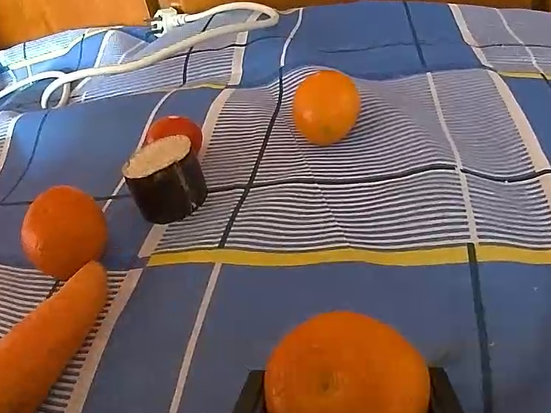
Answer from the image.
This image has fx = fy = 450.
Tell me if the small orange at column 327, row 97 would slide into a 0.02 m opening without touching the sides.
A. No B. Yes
A
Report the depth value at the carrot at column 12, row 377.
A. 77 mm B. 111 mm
B
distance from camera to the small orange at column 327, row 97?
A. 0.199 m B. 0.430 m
A
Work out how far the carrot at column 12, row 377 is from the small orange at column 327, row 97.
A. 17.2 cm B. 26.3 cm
A
